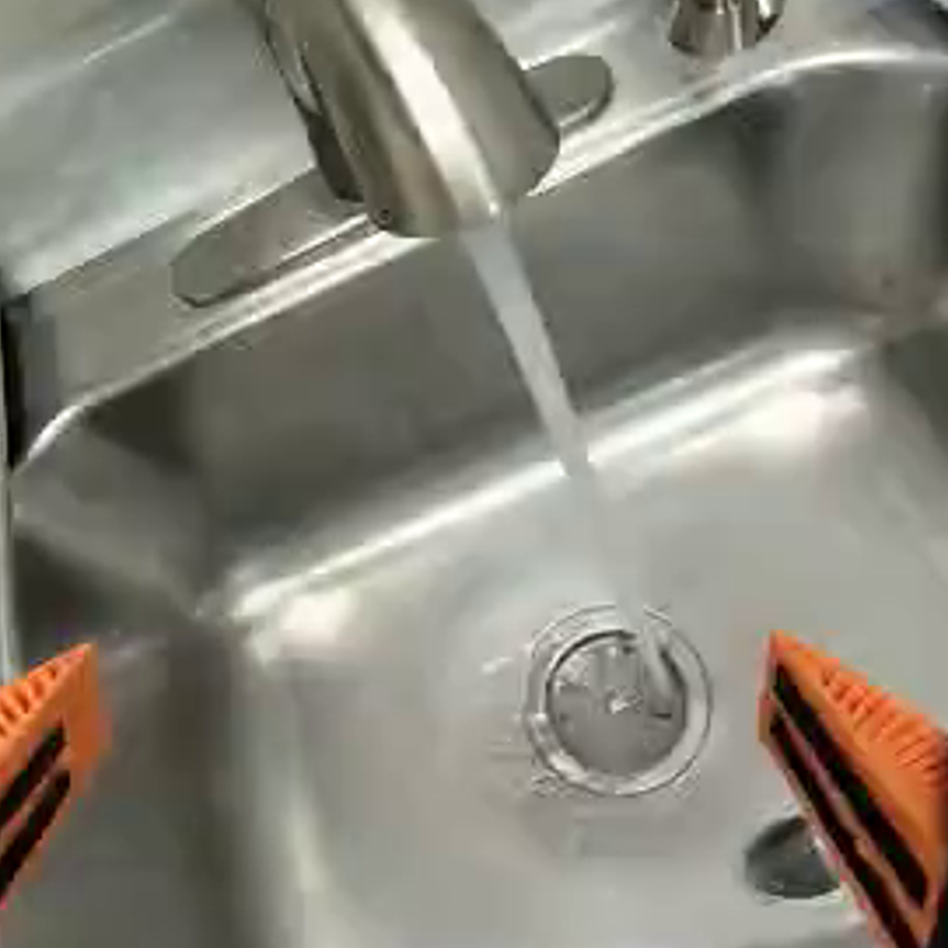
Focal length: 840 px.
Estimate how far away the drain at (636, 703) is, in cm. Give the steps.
True size: about 10.9 cm
Endpoints: (526, 703), (708, 703)
Apparent size = 708 - 526 = 182 px
Distance from the camera = focal length * true size / apparent size = 840 * 10.9 / 182 = 50.3 cm
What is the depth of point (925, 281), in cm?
45.6
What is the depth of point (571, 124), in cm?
42.9
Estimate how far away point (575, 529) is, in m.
0.556
